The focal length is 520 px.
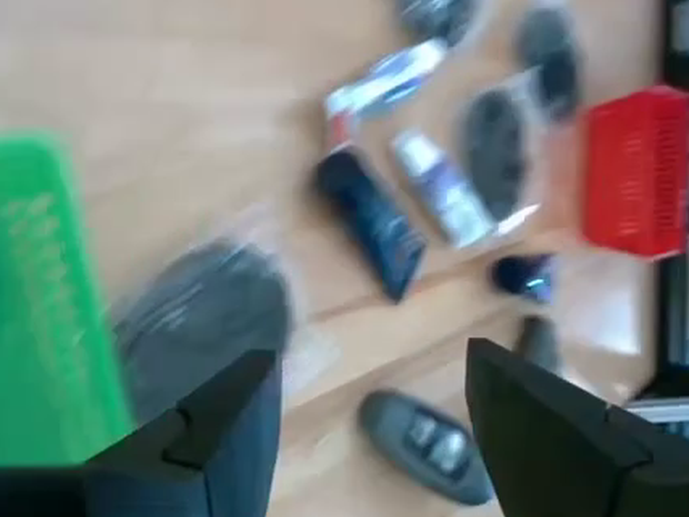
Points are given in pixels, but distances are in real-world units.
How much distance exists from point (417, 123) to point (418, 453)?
0.665 feet

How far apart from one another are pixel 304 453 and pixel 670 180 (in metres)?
0.44

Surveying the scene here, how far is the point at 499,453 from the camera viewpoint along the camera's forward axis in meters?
0.09

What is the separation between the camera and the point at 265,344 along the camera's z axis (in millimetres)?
260

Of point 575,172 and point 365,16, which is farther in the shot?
point 575,172

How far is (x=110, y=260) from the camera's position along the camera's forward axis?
211 mm

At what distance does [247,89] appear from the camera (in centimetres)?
24.9

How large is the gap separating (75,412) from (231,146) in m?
0.13

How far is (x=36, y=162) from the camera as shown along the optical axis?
0.14m

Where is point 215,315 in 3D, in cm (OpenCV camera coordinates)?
(-6.0, 2.7, 23.9)

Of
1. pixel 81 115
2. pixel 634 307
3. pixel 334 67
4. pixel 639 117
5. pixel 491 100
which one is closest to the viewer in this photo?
pixel 81 115

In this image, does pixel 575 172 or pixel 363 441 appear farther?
pixel 575 172

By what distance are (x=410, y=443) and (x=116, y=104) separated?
9.46 inches

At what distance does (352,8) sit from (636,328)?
20.58 inches

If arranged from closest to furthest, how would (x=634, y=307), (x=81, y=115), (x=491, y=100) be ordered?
(x=81, y=115) → (x=491, y=100) → (x=634, y=307)

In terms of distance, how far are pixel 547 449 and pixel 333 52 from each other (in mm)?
253

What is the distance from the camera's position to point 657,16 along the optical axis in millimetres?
588

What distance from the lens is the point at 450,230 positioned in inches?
13.62

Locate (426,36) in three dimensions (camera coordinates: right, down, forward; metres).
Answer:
(0.050, -0.137, 0.327)

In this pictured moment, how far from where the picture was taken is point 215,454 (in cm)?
6.1

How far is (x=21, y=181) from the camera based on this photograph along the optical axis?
0.500 feet

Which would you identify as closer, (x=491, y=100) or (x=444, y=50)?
(x=444, y=50)

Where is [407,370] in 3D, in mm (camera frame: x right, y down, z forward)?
(41, 74, 346)
